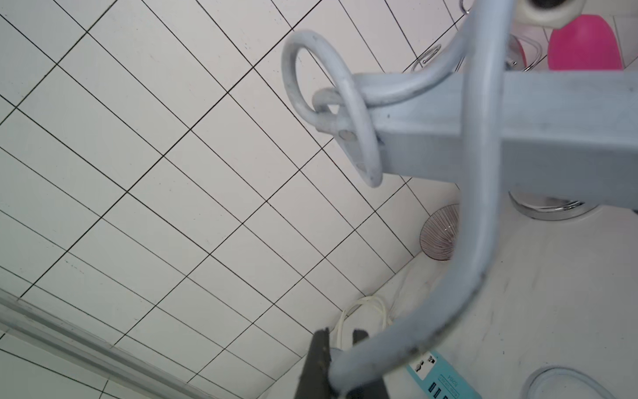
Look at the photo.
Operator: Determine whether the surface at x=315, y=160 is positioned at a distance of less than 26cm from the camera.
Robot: No
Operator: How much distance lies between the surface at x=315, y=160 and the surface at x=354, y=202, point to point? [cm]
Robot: 10.9
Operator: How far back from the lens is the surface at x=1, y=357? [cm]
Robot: 47.2
